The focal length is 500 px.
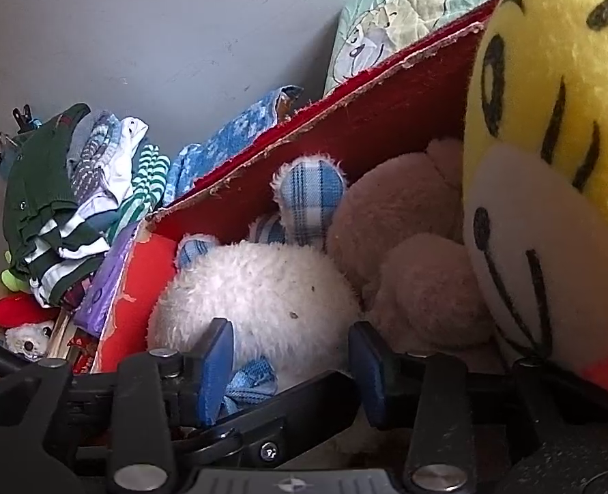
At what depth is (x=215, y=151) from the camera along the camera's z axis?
0.642 m

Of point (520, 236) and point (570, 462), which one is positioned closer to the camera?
point (570, 462)

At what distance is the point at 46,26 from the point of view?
0.636 metres

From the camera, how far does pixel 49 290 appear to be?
65.9 cm

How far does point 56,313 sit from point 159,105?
430mm

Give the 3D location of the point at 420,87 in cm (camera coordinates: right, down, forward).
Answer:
(3.9, -5.3, 16.1)

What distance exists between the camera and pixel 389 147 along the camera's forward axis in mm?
188

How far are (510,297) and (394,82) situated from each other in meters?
0.092

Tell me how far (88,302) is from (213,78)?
1.173 feet

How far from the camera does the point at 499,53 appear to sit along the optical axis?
0.297 ft

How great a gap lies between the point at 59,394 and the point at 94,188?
58.9 centimetres

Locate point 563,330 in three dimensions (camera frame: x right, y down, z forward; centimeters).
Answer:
(4.8, 1.6, 8.5)

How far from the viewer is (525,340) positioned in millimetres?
95

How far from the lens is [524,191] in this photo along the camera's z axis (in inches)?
3.43

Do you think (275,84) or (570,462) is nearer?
(570,462)

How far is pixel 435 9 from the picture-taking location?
1.320 feet

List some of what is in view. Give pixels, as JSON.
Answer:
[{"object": "white rabbit", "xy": [258, 301]}]

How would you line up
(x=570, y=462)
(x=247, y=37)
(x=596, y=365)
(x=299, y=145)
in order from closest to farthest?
(x=570, y=462), (x=596, y=365), (x=299, y=145), (x=247, y=37)
